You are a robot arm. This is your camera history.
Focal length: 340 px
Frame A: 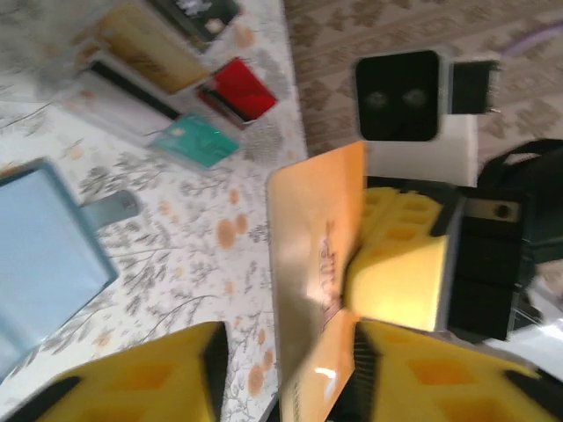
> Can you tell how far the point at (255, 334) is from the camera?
470 millimeters
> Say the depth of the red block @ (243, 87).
344 millimeters
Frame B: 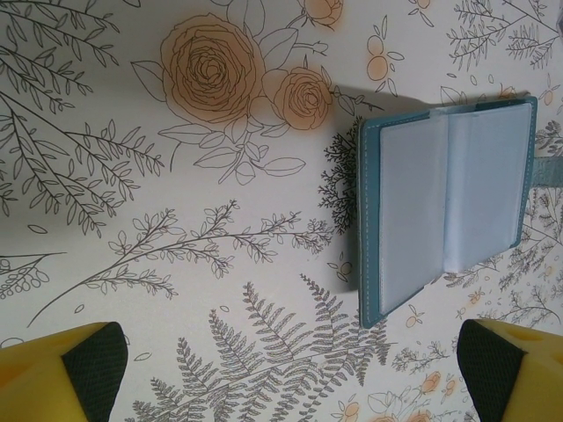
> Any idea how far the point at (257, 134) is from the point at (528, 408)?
121 millimeters
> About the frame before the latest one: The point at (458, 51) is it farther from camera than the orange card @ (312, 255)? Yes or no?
Yes
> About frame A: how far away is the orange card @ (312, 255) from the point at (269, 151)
497 millimeters
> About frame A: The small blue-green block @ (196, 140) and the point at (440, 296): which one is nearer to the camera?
The point at (440, 296)
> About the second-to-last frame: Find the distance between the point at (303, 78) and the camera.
777 millimeters
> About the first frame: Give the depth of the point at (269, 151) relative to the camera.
572 millimeters
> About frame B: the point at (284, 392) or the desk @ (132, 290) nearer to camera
The desk @ (132, 290)
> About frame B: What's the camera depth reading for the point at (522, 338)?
76 millimeters
